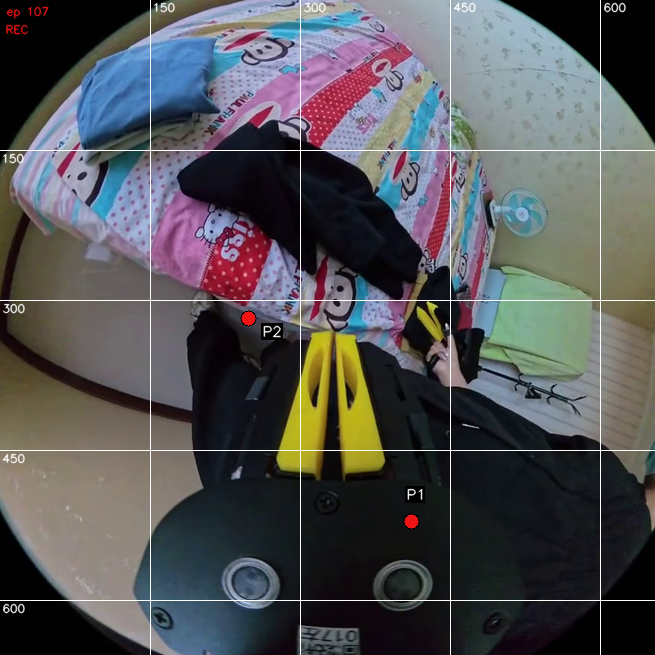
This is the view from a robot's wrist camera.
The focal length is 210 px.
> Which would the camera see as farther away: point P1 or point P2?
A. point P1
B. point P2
B
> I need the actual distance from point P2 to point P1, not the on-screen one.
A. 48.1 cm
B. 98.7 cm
B
